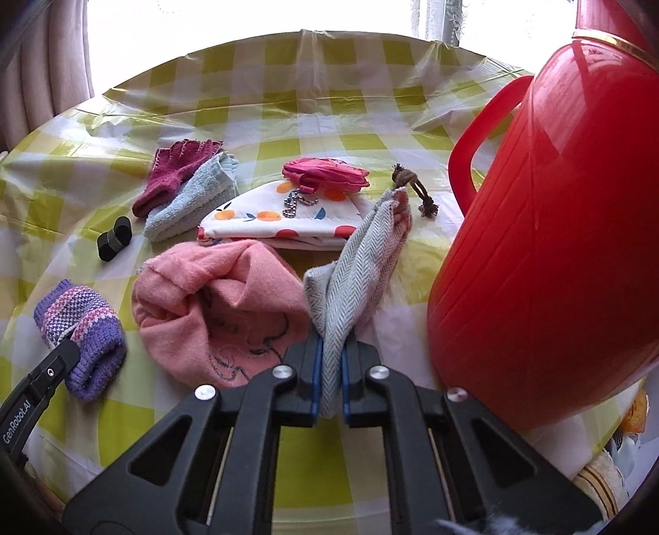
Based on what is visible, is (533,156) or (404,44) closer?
(533,156)

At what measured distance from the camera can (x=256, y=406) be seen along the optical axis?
6.1 cm

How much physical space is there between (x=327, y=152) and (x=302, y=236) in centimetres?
18.2

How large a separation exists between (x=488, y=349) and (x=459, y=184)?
0.380 feet

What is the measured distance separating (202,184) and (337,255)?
129 mm

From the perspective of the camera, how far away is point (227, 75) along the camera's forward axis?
0.321m

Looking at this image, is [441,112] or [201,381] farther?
[441,112]

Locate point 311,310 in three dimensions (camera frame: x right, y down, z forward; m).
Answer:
(-0.010, 0.025, 0.113)

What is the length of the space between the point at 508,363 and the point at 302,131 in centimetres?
36.4

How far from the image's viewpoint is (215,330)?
0.136m

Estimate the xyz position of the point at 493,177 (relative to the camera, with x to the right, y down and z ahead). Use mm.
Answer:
(61, -30, 79)

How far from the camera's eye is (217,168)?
0.618 ft

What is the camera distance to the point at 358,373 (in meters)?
0.081

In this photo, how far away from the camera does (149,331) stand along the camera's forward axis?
0.108 metres

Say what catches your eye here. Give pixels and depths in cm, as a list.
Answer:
- yellow-and-white checked plastic cloth (313, 136): 33.2 cm

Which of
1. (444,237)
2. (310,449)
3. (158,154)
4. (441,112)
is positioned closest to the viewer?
(310,449)

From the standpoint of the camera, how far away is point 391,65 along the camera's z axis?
355 millimetres

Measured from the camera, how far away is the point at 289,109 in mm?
356
